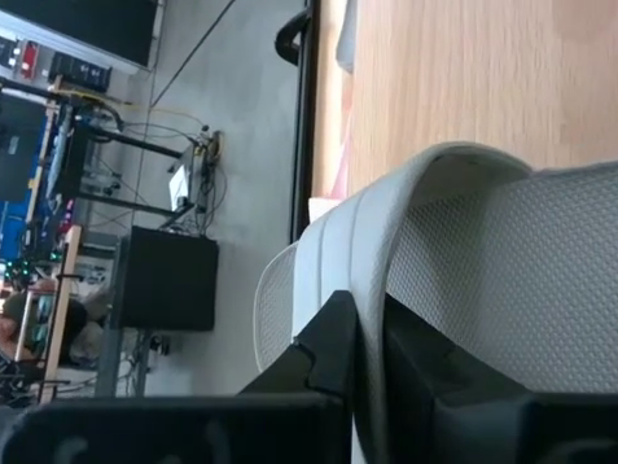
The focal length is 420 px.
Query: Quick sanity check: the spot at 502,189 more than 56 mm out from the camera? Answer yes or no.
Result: yes
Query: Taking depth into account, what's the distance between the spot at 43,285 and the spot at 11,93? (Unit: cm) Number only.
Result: 122.9
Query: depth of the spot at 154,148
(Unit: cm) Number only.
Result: 338.2
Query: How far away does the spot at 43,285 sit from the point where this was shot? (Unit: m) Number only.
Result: 2.737
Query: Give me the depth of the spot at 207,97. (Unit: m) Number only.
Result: 3.565
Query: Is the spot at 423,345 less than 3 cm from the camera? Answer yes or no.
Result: no
